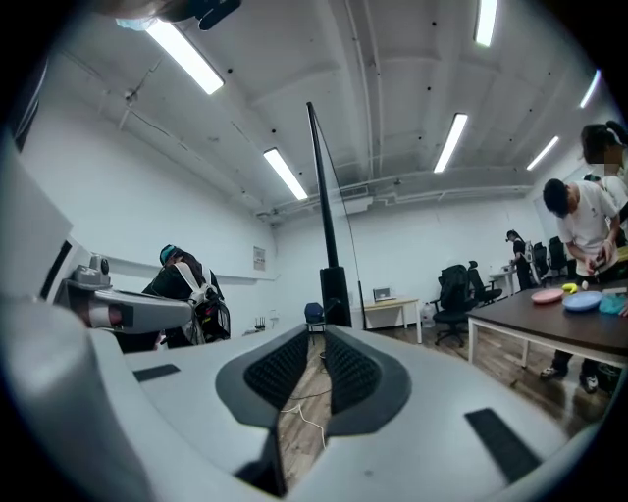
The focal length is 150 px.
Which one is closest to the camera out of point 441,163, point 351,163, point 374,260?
point 441,163

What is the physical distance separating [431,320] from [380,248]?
1836mm

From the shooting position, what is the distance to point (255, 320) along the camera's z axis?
2898 mm

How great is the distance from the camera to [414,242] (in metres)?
2.882

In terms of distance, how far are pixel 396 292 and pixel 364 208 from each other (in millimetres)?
1978

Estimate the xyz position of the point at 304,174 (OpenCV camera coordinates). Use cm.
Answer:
(-23.7, -154.1, 276.6)

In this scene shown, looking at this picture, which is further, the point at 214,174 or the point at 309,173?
the point at 309,173

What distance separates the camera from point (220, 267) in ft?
7.536

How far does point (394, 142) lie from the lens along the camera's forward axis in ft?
7.252

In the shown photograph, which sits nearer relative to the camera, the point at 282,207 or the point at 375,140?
the point at 375,140

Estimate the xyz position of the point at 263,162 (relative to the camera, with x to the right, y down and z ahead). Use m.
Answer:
(-0.922, -1.540, 2.267)

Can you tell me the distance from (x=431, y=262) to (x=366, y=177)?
2300 millimetres

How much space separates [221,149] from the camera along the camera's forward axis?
1836 mm

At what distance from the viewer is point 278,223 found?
13.278ft

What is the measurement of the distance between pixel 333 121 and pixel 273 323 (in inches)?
167.20

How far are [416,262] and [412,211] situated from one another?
1.176 m

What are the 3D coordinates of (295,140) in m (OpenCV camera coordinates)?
(-0.328, -1.752, 2.023)

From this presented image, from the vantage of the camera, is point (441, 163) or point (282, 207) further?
point (282, 207)

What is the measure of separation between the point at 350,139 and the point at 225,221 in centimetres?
266.3

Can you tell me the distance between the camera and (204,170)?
76.64 inches

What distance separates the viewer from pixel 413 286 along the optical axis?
2.739 m

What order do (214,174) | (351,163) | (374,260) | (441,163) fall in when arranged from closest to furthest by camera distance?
(441,163), (214,174), (351,163), (374,260)

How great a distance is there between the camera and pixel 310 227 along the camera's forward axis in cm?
377.9
